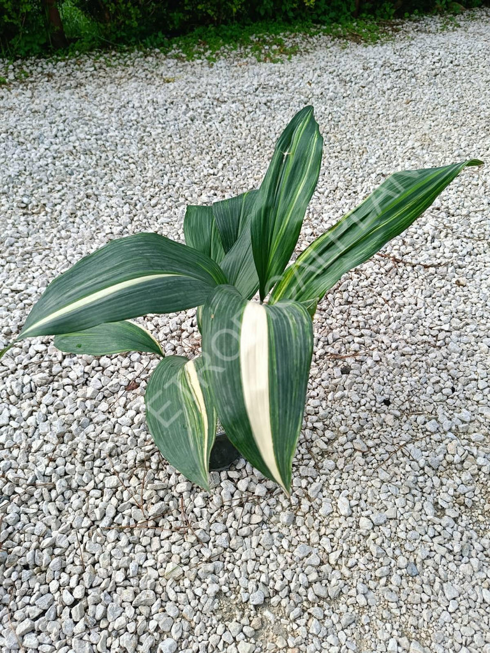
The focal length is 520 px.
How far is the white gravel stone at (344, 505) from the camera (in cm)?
118.6
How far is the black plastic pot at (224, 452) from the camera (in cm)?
123.2
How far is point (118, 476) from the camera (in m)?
1.24
